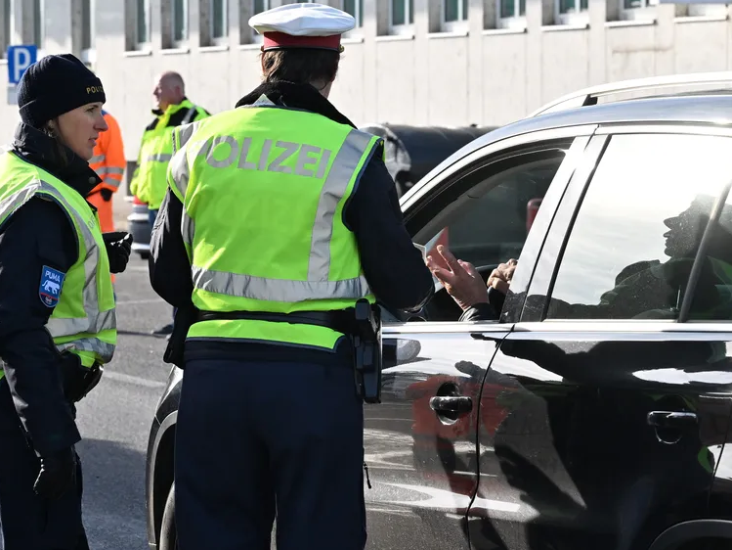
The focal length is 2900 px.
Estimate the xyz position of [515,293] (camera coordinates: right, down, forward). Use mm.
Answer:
(348, 42, 6749)

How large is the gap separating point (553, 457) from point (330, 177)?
768 millimetres

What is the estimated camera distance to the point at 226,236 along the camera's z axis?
6167 mm

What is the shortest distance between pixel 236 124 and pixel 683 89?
6.51 ft

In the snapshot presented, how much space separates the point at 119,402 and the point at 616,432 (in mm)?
10766

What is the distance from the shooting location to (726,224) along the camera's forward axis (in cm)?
595

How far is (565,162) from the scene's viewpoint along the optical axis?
6.71 meters

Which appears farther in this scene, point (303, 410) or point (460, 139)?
point (460, 139)

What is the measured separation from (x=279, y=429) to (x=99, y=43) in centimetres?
4808

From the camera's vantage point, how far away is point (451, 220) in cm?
784

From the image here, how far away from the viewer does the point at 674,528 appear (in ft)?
18.6

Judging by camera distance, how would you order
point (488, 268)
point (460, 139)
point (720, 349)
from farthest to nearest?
point (460, 139) > point (488, 268) > point (720, 349)

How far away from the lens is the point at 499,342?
670 cm

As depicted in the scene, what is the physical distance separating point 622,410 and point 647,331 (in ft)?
0.71

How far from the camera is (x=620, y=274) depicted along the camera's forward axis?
6.36 m

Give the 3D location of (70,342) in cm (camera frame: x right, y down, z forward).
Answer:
(-73, 17, 716)

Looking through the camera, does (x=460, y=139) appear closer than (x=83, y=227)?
No

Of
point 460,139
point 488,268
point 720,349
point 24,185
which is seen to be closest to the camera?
point 720,349

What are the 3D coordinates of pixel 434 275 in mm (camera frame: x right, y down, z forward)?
(183, 1, 7743)

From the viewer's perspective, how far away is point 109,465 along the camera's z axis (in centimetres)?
1352

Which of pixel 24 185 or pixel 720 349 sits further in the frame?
pixel 24 185

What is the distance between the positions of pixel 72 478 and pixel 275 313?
3.34ft

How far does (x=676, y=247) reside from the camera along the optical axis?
20.2 feet
